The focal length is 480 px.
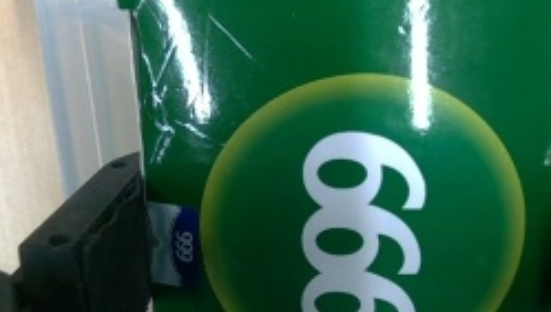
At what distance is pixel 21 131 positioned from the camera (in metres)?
0.194

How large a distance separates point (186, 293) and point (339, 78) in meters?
0.046

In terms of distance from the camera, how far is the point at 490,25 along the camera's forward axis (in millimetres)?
71

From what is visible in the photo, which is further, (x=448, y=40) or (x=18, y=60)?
(x=18, y=60)

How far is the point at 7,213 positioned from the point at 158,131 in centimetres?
15.0

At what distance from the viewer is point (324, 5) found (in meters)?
0.073

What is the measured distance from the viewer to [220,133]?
7.9 centimetres

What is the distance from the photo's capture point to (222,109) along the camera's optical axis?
78mm

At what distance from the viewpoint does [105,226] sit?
72mm

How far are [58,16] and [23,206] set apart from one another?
7.7 centimetres

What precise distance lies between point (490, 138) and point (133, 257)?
0.061 m

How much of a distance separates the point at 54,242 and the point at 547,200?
0.077 metres

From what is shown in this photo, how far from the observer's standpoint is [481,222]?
78 mm

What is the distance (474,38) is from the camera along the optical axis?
0.236ft

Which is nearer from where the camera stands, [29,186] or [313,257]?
[313,257]

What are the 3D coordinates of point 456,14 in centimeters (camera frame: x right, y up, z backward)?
(2.8, 2.2, -7.1)

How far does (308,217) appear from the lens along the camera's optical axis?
7.9cm

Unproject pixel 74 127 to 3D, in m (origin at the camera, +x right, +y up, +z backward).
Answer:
(-0.079, 0.011, -0.193)

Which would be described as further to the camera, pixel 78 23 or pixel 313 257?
pixel 78 23

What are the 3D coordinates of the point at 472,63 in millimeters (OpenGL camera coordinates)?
(31, 14, -73)

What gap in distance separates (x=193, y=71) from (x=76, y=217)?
2.8 centimetres
